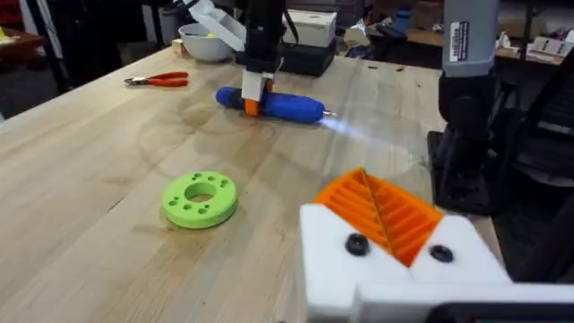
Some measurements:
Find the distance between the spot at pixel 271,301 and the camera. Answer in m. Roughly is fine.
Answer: 0.3 metres
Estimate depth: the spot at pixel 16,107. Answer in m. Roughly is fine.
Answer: 2.5 metres
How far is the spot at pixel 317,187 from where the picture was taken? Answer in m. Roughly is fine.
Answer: 0.4 metres
